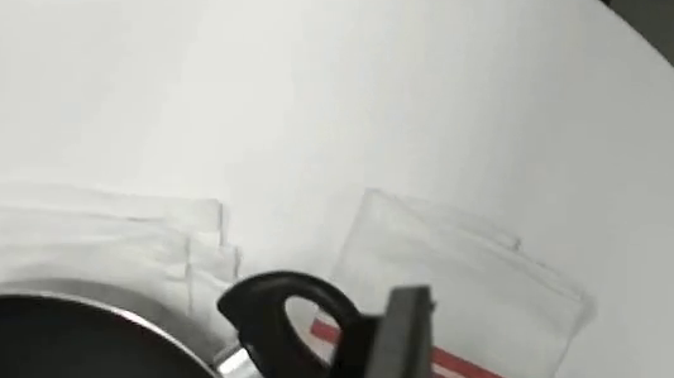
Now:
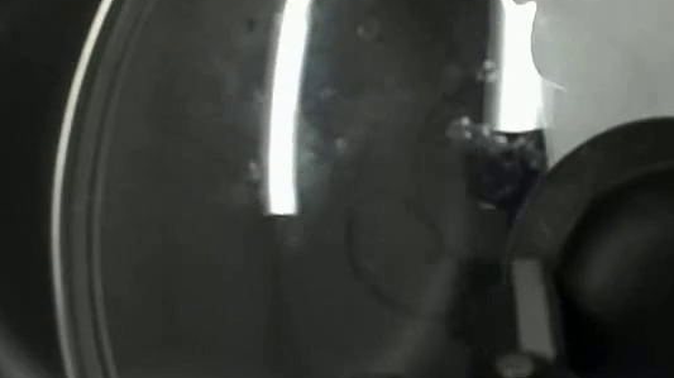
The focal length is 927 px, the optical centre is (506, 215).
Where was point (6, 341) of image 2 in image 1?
out of view
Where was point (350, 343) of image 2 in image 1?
out of view
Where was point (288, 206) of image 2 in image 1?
out of view
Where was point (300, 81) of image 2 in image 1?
out of view
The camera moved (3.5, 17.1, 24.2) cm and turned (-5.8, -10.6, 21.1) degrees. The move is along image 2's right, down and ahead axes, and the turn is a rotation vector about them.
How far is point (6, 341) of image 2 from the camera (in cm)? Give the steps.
In image 1: out of view, so can't triangulate
Depth ≈ 34.3 cm
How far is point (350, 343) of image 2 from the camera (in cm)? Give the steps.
In image 1: out of view, so can't triangulate
Depth ≈ 21.1 cm
